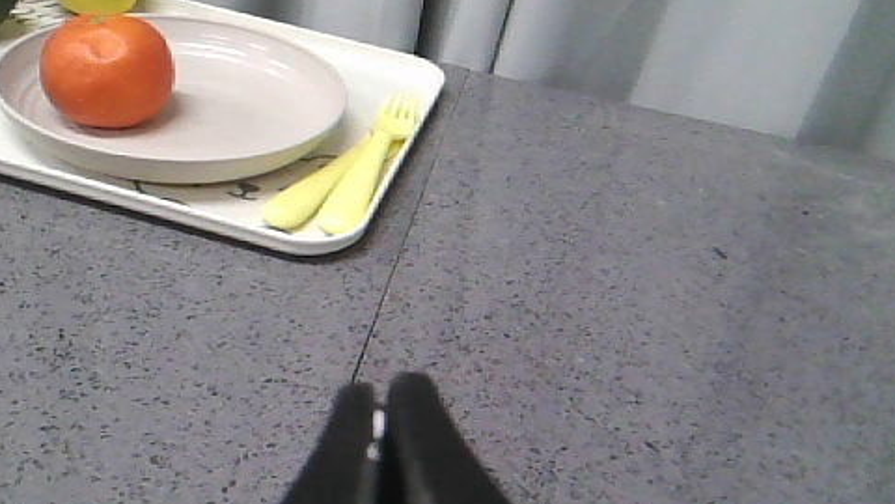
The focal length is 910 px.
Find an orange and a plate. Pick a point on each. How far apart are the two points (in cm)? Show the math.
Orange: at (109, 73), depth ≈ 49.1 cm
Plate: at (258, 101), depth ≈ 58.9 cm
Gap in the image plane ≈ 6.6 cm
Depth gap = 58.9 − 49.1 = 9.8 cm
Distance = √(gap in the image plane² + depth gap²) = √(6.6² + 9.8²) = 11.8 cm
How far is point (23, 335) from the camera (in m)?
0.369
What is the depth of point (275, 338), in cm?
38.8
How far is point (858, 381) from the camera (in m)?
0.419
